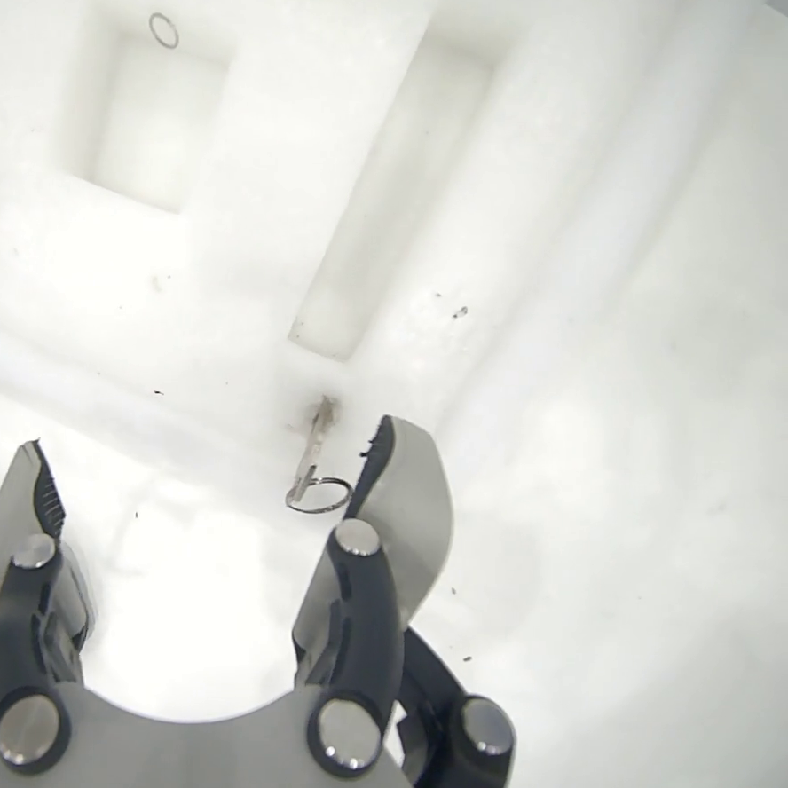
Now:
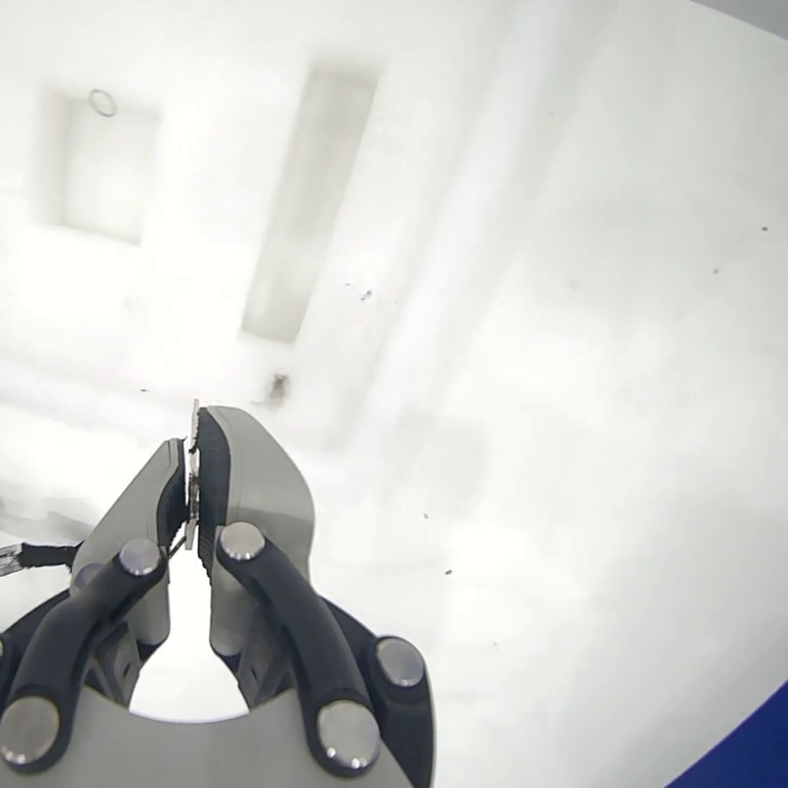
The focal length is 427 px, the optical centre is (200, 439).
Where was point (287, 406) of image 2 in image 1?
[331, 435]
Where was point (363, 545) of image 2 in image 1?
hidden
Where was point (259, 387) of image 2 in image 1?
[300, 408]
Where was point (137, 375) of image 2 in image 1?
[149, 373]
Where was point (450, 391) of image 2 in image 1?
[511, 450]
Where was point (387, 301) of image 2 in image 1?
[476, 329]
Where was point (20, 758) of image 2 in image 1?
on the gripper
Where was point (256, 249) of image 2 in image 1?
[322, 241]
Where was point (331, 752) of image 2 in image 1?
on the gripper
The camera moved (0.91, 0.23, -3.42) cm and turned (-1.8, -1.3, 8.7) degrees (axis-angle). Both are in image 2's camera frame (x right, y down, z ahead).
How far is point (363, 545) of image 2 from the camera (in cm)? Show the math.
In image 1: hidden, so can't triangulate
Depth: about 23.3 cm
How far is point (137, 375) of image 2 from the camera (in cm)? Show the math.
In image 1: (149, 373)
Lens distortion: small
Corrected for the turn = (149, 373) rotated by (1.8, 1.3, -8.7) degrees = (148, 367)
Parallax in x = 148 - 137 = 11 px
Pixels from centre = 148 - 200 = -52 px
Depth = (focal length * move right - pixels from centre * move ahead) / parallax = (427 * 0.91 - (-52) * (-3.42)) / 11 = (388.57 - 177.84) / 11 = 210.73 / 11 = 19.2 cm
